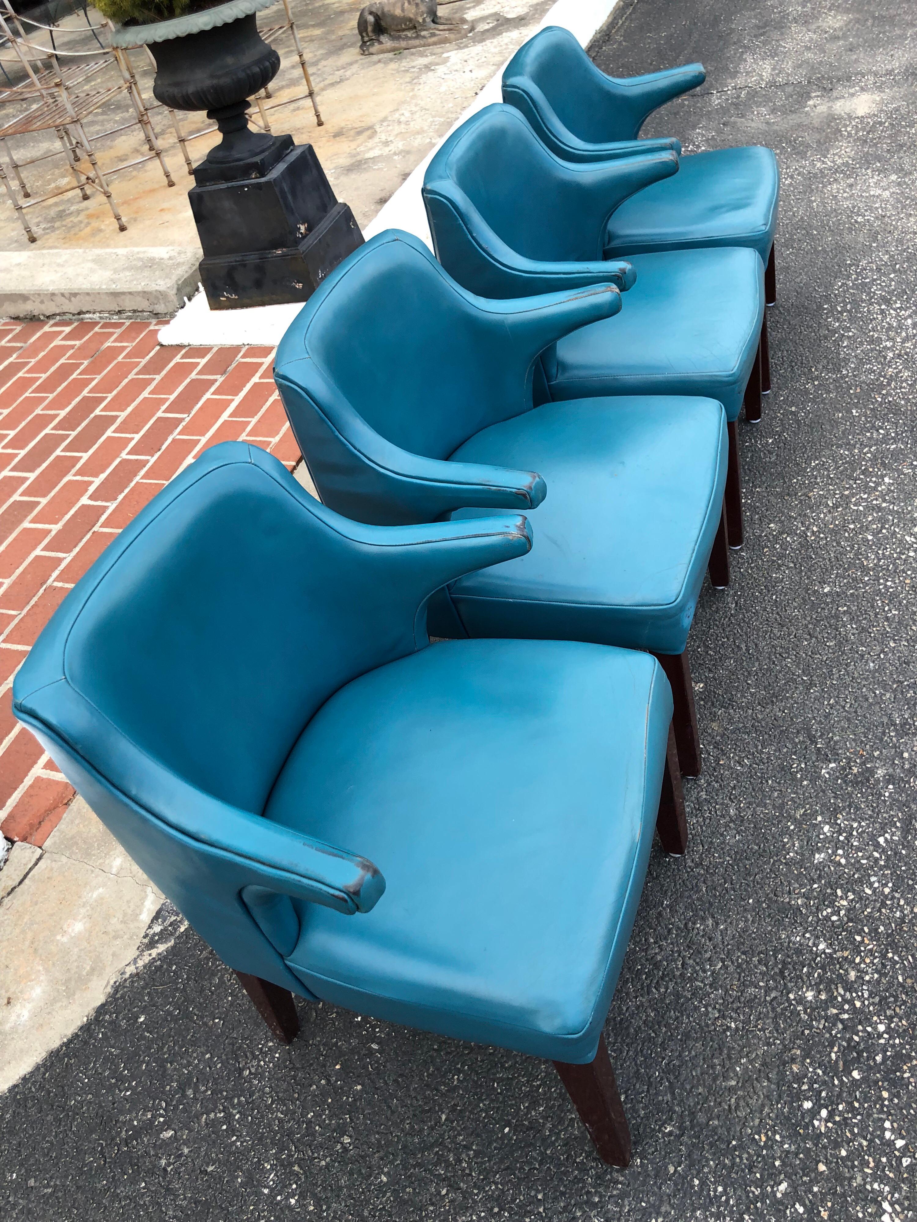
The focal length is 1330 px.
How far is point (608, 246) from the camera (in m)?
2.72
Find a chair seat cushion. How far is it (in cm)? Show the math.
Location: (486, 835)
Opposite edges: (442, 1033), (530, 644)
Size in pixels = √((530 - 442)² + (1033 - 644)²) = 399 px
Physical size ≈ 46.5 cm
Distance from the camera = focal length × physical size / size in pixels = 1330 × 46.5 / 399 = 155.0 cm
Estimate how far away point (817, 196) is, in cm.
356.7
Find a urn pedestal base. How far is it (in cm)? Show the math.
Location: (269, 229)
Opposite edges: (206, 292), (324, 174)
Size in pixels = √((324 - 206)² + (292 - 174)²) = 167 px
Physical size ≈ 42.4 cm
Distance from the camera = focal length × physical size / size in pixels = 1330 × 42.4 / 167 = 337.7 cm
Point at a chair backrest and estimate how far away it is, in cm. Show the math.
Location: (229, 682)
Opposite edges: (165, 892), (288, 472)
Size in pixels = √((288 - 165)² + (892 - 472)²) = 438 px
Physical size ≈ 50.6 cm
Distance from the camera = focal length × physical size / size in pixels = 1330 × 50.6 / 438 = 153.6 cm
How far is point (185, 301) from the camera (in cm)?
359.4
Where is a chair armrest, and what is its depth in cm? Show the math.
Location: (201, 809)
Opposite edges: (14, 699), (370, 908)
Size in pixels = √((370 - 14)² + (908 - 699)²) = 413 px
Physical size ≈ 42.4 cm
Distance from the camera = focal length × physical size / size in pixels = 1330 × 42.4 / 413 = 136.5 cm
